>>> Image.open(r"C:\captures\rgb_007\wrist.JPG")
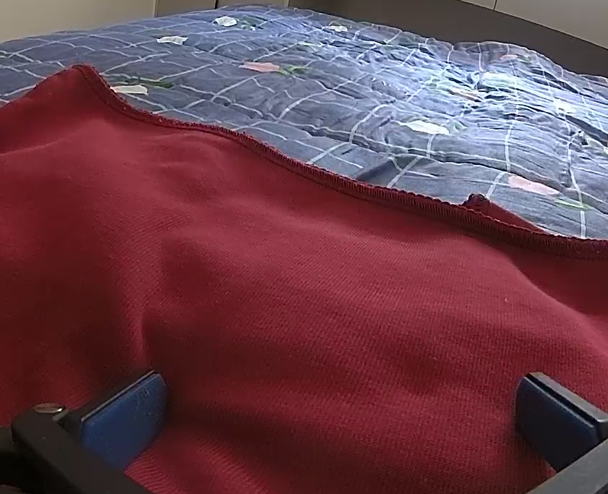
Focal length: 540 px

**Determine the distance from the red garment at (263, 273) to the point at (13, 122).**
18.8cm

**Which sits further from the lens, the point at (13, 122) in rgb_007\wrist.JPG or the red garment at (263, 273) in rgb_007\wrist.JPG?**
That's the point at (13, 122) in rgb_007\wrist.JPG.

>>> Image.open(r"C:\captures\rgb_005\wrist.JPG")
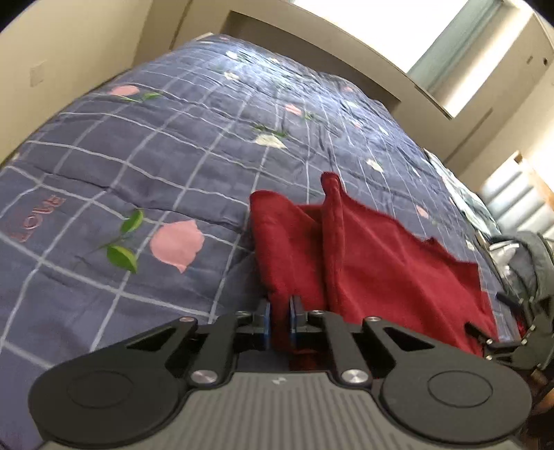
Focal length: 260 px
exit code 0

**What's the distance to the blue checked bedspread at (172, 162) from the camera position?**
24.6cm.

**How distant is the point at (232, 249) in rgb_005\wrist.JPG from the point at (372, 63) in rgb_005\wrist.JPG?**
Just about 184.4cm.

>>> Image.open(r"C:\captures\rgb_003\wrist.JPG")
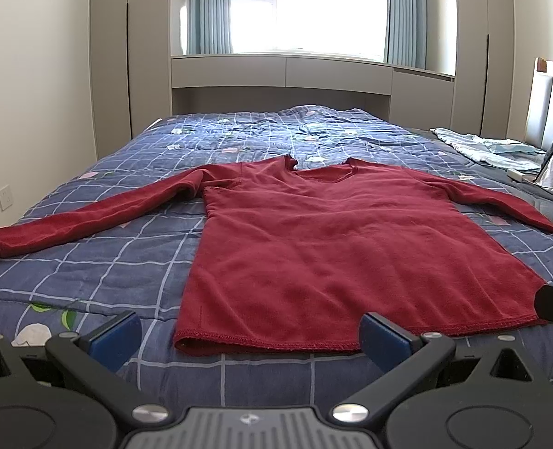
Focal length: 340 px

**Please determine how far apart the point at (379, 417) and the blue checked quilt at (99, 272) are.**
It comes to 33.7cm.

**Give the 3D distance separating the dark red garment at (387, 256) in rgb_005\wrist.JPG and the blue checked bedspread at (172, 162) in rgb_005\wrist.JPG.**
Approximately 25.0cm.

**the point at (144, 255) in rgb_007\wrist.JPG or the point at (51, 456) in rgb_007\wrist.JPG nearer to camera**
It looks like the point at (51, 456) in rgb_007\wrist.JPG is nearer.

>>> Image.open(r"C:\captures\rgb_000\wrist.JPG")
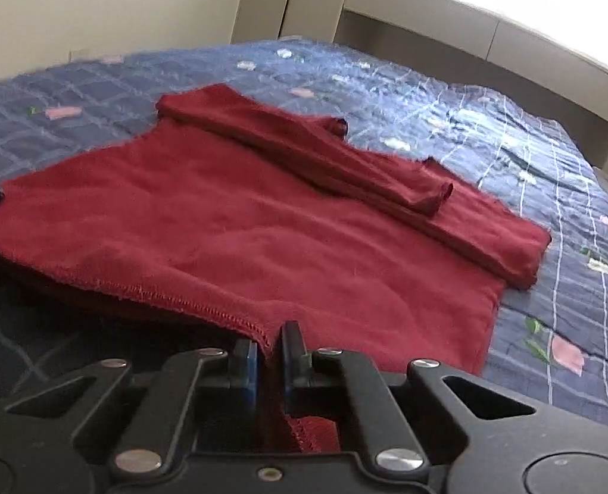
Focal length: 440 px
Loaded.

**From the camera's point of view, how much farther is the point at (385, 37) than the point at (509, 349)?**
About 173.3cm.

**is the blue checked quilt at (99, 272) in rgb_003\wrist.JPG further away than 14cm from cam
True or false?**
true

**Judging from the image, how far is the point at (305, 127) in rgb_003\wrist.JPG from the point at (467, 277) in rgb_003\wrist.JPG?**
Roughly 103.5cm in a straight line.

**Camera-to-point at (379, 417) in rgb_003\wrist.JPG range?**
Approximately 6.1cm.

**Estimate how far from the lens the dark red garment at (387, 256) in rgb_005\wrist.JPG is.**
Around 26.1cm.

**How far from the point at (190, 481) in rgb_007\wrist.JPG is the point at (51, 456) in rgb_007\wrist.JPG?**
I get 6.0cm.

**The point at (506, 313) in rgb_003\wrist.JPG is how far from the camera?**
It's about 26.1cm away.

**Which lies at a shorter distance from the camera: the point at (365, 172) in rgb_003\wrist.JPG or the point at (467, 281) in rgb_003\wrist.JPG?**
It's the point at (467, 281) in rgb_003\wrist.JPG.

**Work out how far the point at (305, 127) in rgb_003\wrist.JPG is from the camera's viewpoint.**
124.6cm.

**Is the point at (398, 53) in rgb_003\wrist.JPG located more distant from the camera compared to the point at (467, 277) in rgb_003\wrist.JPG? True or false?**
true

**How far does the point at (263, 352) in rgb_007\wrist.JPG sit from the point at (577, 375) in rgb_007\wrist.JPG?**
The distance is about 10.4cm.

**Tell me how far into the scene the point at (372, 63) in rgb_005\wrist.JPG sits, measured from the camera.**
Depth: 139.9cm.

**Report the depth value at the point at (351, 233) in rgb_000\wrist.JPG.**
Close to 38.7cm.

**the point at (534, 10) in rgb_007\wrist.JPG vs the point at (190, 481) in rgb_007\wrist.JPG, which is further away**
The point at (534, 10) in rgb_007\wrist.JPG, by depth.

